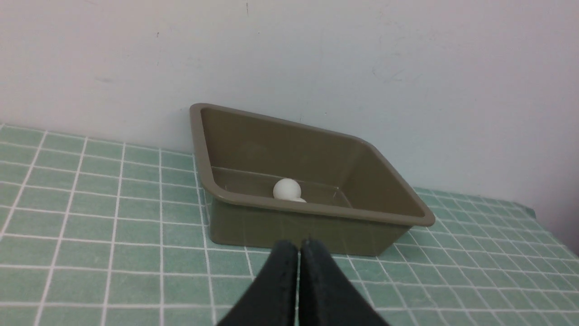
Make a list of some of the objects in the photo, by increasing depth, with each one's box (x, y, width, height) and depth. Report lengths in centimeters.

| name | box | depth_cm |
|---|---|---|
| white ball | [273, 178, 28, 22] | 57.6 |
| brown open bin | [190, 104, 245, 151] | 64.3 |

